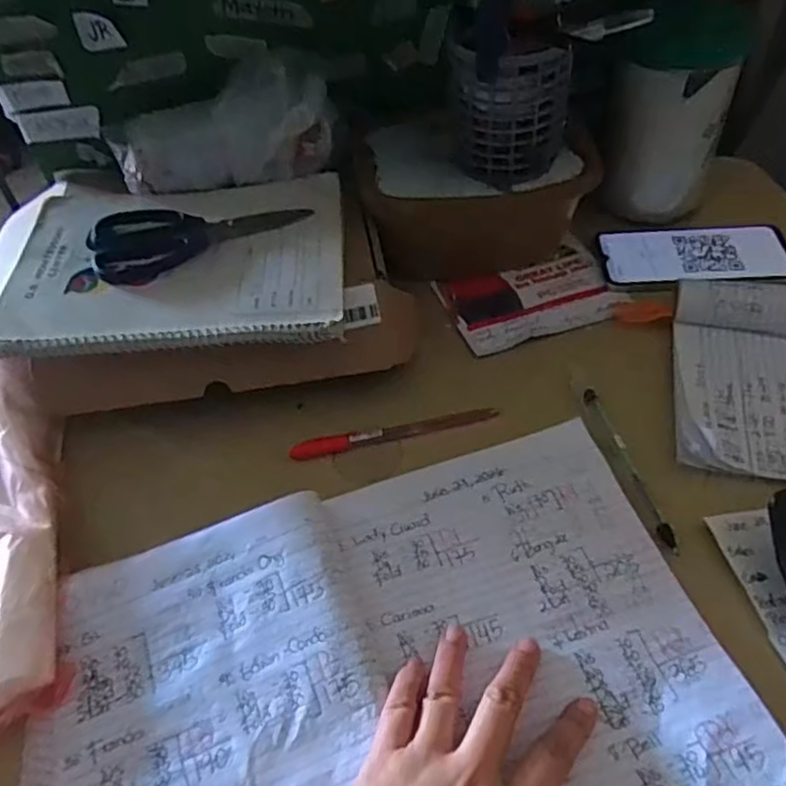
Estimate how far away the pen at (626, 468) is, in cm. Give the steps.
Edges: (582, 391), (674, 553)
Real size across the line of sight ≈ 12.6 cm
Apparent size = √((674 − 582)² + (553 − 391)²) = 186 px
Focal length ≈ 680 px
Distance = focal length × real size / apparent size = 680 × 12.6 / 186 = 46.1 cm
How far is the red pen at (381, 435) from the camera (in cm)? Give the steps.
Edges: (289, 453), (499, 411)
Real size across the line of sight ≈ 15.5 cm
Apparent size = √((499 − 289)² + (453 − 411)²) = 214 px
Distance = focal length × real size / apparent size = 680 × 15.5 / 214 = 49.3 cm
